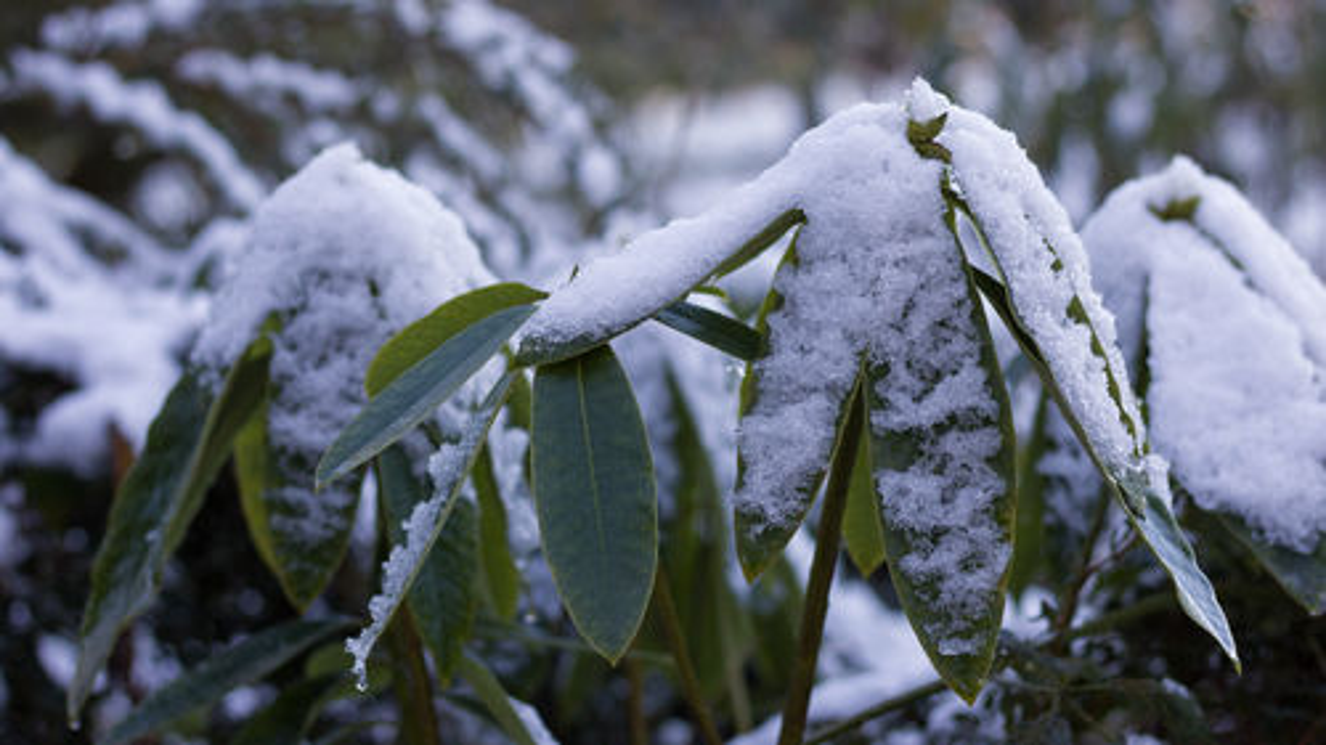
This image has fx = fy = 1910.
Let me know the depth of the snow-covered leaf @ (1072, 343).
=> 44.0 centimetres.
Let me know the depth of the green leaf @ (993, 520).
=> 43.8 centimetres.
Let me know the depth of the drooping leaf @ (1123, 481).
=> 43.1 centimetres.
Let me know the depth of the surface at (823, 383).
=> 44.1 centimetres.
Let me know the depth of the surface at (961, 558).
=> 43.8 centimetres.
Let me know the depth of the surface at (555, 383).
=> 45.3 centimetres.
